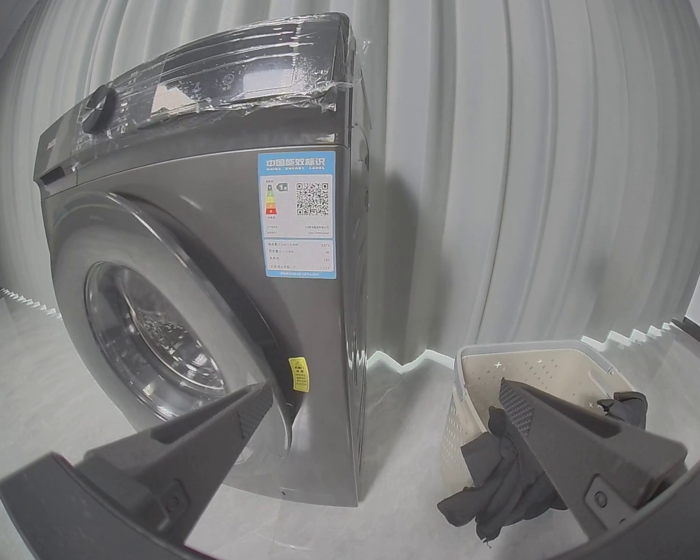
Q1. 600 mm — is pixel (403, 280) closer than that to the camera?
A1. No.

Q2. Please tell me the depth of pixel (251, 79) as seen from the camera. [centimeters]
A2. Approximately 15.6 cm.

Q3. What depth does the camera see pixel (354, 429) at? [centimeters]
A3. Approximately 34.1 cm.

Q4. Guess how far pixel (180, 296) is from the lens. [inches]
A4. Approximately 8.2 in.

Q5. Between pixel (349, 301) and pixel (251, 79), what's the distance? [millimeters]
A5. Approximately 222 mm.

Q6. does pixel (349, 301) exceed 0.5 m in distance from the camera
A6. No.

